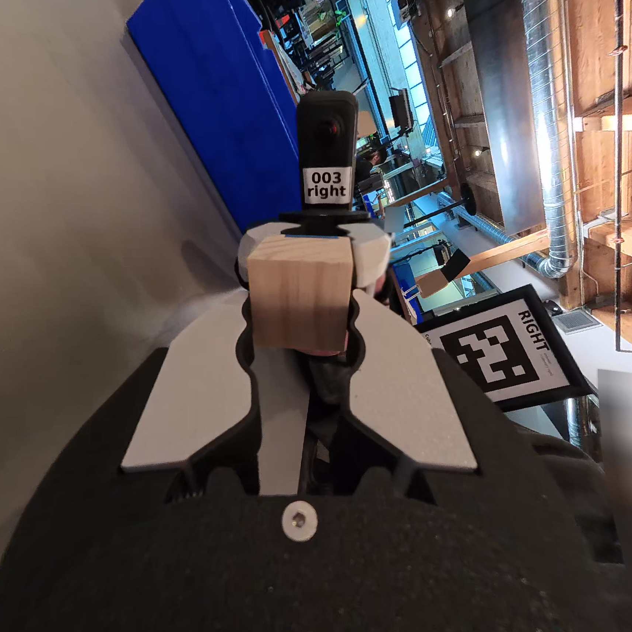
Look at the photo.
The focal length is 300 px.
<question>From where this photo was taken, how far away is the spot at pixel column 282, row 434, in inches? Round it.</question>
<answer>12 inches</answer>
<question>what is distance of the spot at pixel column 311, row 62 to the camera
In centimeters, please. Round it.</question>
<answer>366 centimeters</answer>
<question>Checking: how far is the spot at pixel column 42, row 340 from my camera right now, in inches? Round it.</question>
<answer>5 inches</answer>
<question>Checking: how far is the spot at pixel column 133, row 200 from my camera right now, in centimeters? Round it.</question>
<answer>22 centimeters</answer>
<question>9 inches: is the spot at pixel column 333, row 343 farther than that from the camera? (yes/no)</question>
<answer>no</answer>
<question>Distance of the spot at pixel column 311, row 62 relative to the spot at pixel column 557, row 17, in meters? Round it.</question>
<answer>2.44 meters</answer>
